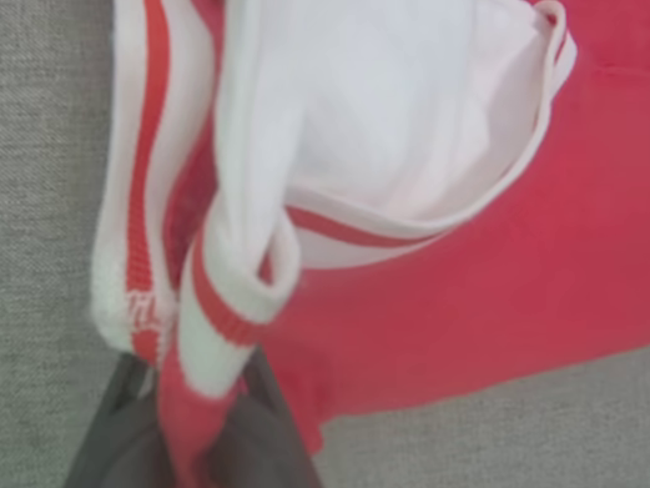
- Say whether pixel <429, 326> is located less than 8.2 cm from the camera that shot this.
1: No 2: Yes
- 1: No
- Camera-to-pixel <601, 121> range?
1: 13.3 cm 2: 21.0 cm
- 2: 21.0 cm
- how far away is pixel <9, 310> from pixel <89, 464>
1: 8.7 cm 2: 4.1 cm 3: 5.9 cm
- 1: 8.7 cm
- Estimate how far from the lens pixel <369, 345> is.
1: 56.2 cm 2: 31.1 cm 3: 17.2 cm
- 3: 17.2 cm
- Which one's further back, pixel <379, 413> or pixel <578, 456>?
1: pixel <578, 456> 2: pixel <379, 413>
- 1: pixel <578, 456>
